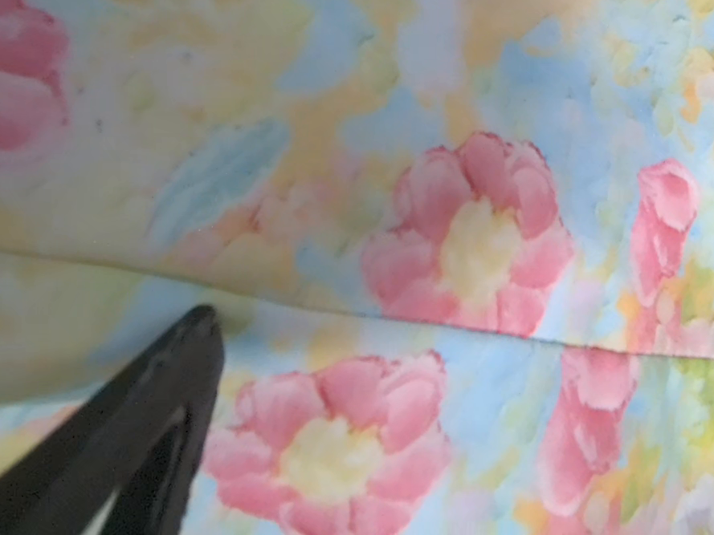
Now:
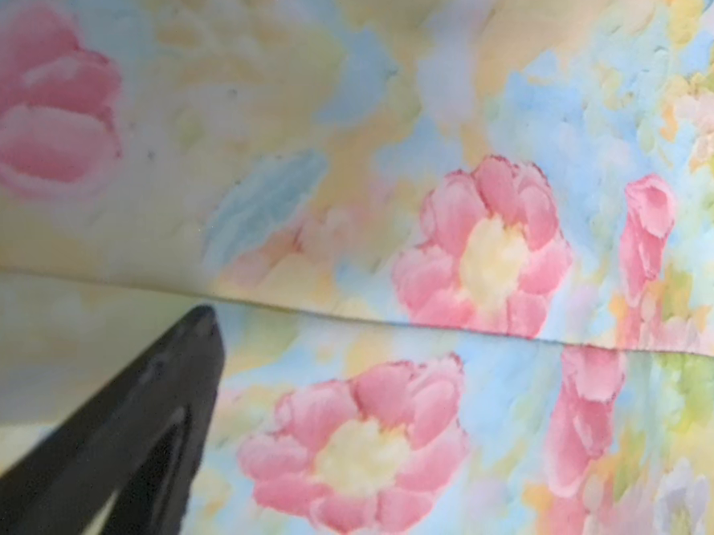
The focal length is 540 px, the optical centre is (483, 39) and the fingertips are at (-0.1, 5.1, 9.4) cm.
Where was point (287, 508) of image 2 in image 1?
[254, 511]
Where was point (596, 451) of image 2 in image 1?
[600, 466]
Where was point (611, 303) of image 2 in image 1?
[620, 301]
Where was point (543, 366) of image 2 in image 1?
[539, 369]
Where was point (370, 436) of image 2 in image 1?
[339, 437]
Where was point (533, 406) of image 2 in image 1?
[527, 412]
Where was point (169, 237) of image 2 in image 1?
[113, 211]
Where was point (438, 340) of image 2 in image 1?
[415, 335]
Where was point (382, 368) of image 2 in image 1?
[350, 362]
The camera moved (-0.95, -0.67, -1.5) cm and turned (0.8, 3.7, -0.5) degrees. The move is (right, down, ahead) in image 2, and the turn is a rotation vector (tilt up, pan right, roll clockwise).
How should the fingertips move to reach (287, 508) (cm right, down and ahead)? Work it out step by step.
Same point in image 1: (254, 511)
Lens distortion: small
With the camera's turn undone = (254, 511) rotated by (-0.8, -3.7, 0.5) degrees = (204, 537)
Parallax in x = 204 - 287 = -83 px
Pixels from centre = 204 - 483 = -279 px
Depth = (focal length * move right - pixels from centre * move ahead) / parallax = (540 * (-0.95) - (-279) * (-1.5)) / (-83) = (-513 - 418.5) / (-83) = -931.5 / (-83) = 11.2 cm
Right of the camera ≈ -4.1 cm
Down from the camera ≈ 9.1 cm
Offset = (right, down, depth) - fingertips = (-4.1, 9.1, 11.2) - (-0.1, 5.1, 9.4) = (-4.0, 4.0, 1.8) cm
Would the fingertips close on that exact spot? no
